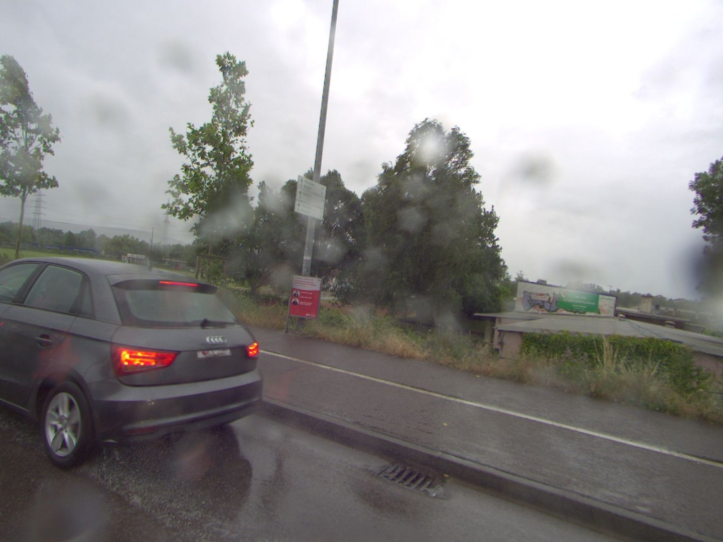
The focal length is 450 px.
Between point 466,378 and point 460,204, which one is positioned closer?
point 466,378

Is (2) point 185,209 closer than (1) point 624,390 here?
No

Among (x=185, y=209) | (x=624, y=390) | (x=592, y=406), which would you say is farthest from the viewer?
(x=185, y=209)

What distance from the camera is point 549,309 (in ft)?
175

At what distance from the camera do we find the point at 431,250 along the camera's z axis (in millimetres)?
37691

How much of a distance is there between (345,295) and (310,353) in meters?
33.2

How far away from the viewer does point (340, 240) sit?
41.6 meters

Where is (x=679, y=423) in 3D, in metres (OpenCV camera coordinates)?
(4.32, 2.00, 6.30)

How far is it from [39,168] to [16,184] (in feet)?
4.44

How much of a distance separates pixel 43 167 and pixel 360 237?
25.0 metres

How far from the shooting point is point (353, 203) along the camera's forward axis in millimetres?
41335

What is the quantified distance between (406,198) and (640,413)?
3069cm

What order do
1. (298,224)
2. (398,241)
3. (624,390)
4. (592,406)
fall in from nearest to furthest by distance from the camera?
(592,406), (624,390), (398,241), (298,224)

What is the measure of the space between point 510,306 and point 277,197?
102 ft

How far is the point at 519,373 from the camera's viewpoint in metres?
7.75

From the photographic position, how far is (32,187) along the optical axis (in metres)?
18.7

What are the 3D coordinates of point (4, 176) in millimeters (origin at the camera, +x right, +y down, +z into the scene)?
(-14702, -3743, 17593)

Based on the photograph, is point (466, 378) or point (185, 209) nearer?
point (466, 378)

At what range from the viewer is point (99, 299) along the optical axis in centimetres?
304

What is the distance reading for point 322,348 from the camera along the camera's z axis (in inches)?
335

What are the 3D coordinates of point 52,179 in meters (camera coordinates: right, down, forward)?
(-12.90, -3.70, 18.00)

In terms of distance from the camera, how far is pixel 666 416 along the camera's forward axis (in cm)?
651

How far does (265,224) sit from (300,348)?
36.7 m
